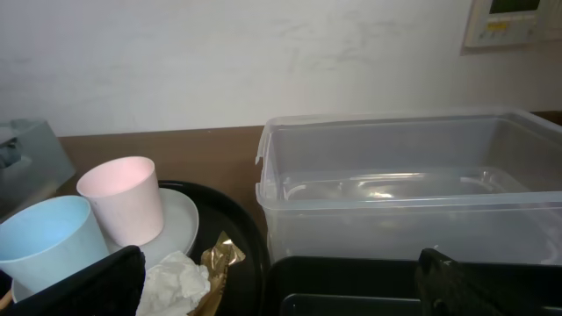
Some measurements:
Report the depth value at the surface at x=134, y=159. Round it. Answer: 13 in
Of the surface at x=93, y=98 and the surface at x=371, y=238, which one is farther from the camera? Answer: The surface at x=93, y=98
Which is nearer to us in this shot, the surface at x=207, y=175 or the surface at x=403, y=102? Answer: The surface at x=207, y=175
